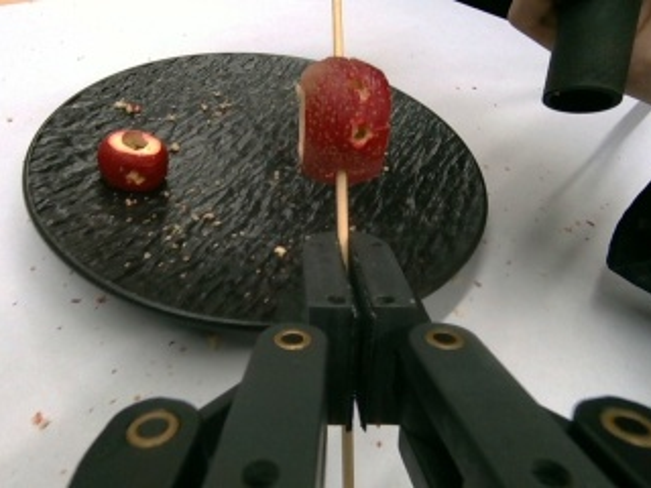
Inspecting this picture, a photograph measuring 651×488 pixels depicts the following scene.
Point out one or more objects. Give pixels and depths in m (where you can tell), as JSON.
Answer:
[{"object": "black plate", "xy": [121, 255], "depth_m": 0.155}, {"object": "skewer", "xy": [340, 204]}]

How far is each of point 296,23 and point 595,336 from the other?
1.124ft

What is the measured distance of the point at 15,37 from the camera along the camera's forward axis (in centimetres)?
30.0

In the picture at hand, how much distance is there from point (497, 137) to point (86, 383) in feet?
0.894

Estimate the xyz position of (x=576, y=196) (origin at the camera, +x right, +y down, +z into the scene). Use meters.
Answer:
(0.143, -0.027, 0.260)

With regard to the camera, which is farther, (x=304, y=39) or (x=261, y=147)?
(x=304, y=39)

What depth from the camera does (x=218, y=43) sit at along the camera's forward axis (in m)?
0.340

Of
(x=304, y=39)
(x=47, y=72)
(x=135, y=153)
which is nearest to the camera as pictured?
(x=135, y=153)

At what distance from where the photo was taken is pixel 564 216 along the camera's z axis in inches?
9.62

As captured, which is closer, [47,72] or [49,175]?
[49,175]

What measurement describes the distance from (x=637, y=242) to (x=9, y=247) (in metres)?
0.264

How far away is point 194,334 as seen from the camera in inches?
6.20

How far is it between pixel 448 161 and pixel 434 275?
85 millimetres

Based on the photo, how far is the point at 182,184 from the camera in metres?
0.201

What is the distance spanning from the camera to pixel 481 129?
0.301 meters

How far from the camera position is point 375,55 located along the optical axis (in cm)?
36.6

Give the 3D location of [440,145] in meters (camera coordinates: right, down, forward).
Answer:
(0.061, -0.053, 0.239)

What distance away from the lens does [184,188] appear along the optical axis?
0.199 meters
